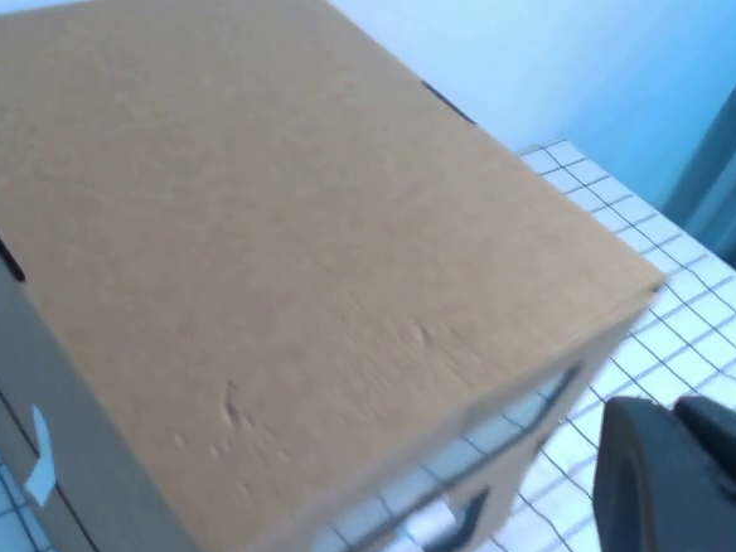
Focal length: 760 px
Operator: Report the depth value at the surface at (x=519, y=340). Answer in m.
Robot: 0.334 meters or so.
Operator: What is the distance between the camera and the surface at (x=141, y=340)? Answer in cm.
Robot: Close to 29.7 centimeters.
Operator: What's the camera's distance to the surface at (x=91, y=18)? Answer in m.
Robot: That's 0.441 meters.
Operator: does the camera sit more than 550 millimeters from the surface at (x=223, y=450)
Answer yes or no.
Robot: No
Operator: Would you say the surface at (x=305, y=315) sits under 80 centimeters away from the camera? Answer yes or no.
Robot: Yes
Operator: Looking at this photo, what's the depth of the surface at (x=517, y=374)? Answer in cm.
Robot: I'd say 32.3 centimeters.
